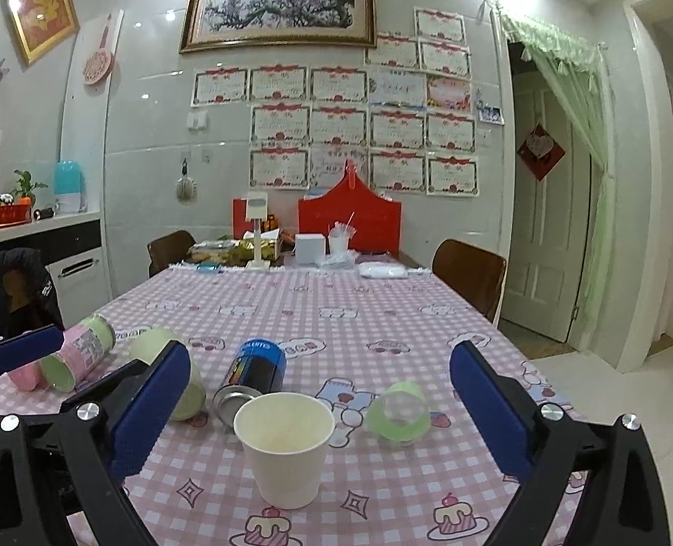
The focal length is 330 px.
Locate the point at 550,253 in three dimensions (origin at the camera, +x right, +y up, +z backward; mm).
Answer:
(1541, 115, -1984)

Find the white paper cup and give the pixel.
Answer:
(284, 447)

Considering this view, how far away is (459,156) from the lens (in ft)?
4.658

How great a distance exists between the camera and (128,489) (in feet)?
0.654

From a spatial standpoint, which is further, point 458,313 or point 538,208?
point 538,208

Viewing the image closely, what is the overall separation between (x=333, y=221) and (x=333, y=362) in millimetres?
852

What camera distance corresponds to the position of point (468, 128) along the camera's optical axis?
1387mm

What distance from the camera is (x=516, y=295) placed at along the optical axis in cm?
228.4

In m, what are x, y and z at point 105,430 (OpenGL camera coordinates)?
(-0.057, -0.041, -0.060)

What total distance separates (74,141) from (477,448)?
2.032 metres

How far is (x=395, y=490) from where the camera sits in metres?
0.243

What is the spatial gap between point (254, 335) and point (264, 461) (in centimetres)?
36.9

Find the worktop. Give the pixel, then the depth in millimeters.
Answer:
(373, 319), 635 millimeters

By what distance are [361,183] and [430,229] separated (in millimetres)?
469

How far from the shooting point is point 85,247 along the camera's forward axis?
125.6cm

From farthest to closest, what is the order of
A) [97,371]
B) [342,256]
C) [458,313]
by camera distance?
[342,256], [458,313], [97,371]

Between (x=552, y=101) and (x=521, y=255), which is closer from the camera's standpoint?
(x=552, y=101)

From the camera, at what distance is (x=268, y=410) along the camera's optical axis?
0.246 m

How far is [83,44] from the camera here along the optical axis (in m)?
1.071
